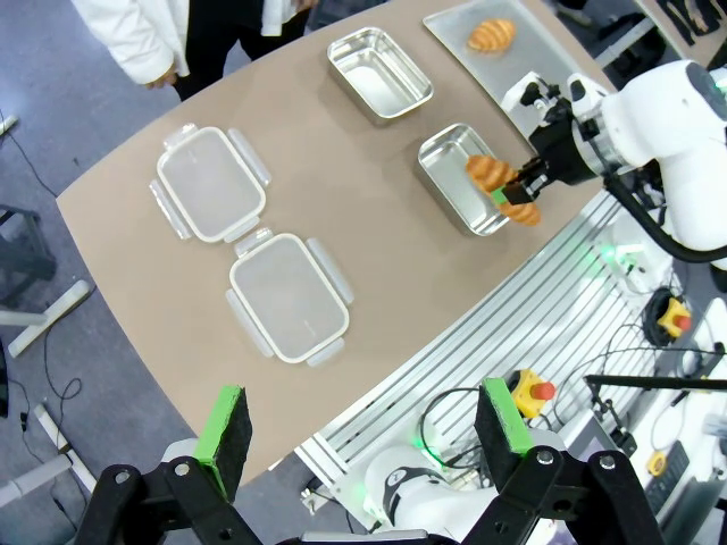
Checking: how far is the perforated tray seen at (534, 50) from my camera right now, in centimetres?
80.3 cm.
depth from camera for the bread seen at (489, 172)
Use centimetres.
55.3 cm.
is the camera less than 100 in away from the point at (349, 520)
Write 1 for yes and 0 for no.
1
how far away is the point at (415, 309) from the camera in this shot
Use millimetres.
671 mm.
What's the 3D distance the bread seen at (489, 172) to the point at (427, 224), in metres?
0.168 m.
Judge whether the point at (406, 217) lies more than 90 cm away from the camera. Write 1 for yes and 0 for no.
0
